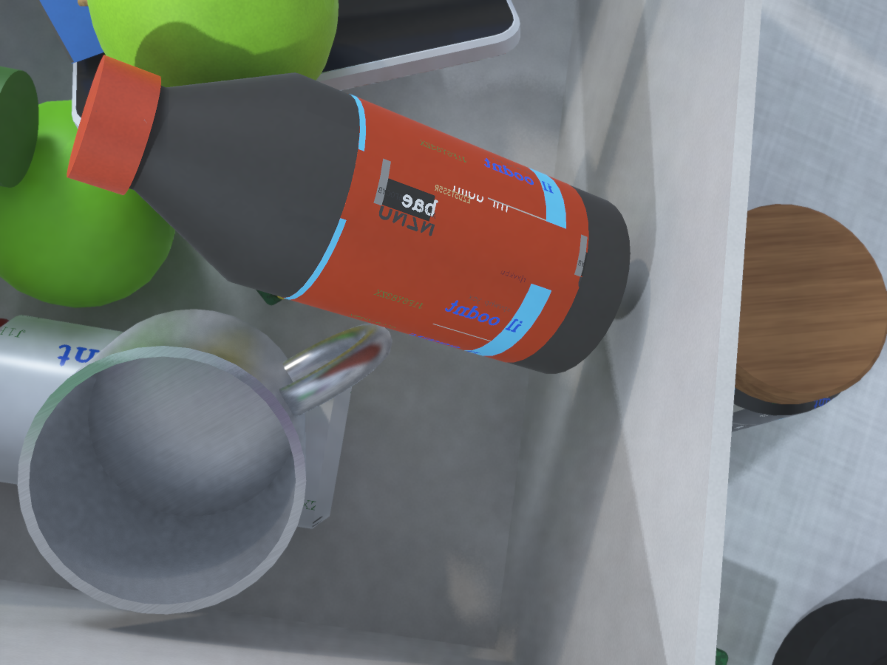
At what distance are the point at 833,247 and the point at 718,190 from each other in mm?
132

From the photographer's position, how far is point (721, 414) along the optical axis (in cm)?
20.6

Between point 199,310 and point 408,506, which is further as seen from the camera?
point 408,506

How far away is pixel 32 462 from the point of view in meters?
0.256

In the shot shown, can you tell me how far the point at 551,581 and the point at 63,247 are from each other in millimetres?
215

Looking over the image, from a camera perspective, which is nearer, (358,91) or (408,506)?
(408,506)

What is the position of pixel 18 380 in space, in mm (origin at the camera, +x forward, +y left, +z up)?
(335, 154, -17)

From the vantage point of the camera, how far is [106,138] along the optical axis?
206 millimetres

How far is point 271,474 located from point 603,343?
130 mm

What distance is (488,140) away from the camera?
0.451 meters

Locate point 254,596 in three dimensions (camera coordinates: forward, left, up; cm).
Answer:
(39.1, 8.0, -11.2)

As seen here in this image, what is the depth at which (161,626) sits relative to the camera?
0.299 metres

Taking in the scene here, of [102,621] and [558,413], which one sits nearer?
[102,621]

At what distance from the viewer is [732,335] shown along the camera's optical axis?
211 millimetres

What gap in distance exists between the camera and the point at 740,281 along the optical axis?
214 millimetres

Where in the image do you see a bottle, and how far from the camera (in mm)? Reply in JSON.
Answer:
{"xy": [362, 211], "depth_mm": 220}

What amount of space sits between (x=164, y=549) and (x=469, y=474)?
151 millimetres

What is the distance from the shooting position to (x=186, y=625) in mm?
314
